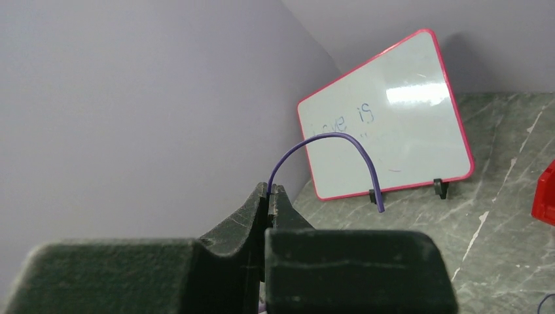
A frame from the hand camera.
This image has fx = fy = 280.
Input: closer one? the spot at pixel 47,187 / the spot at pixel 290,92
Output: the spot at pixel 47,187
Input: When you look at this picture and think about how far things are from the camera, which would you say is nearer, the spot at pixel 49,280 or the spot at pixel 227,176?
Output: the spot at pixel 49,280
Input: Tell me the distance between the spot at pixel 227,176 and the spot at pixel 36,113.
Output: 0.448 m
